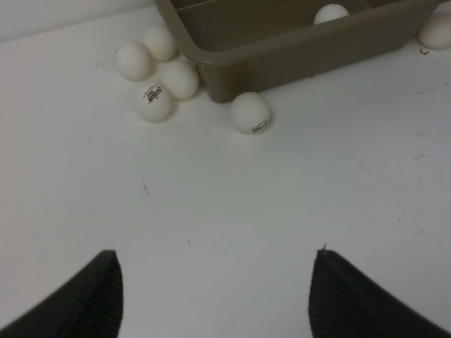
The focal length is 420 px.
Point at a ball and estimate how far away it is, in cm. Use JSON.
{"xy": [250, 108], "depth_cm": 40.9}
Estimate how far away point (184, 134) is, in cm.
43.6
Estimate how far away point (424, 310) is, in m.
0.336
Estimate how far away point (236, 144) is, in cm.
42.9
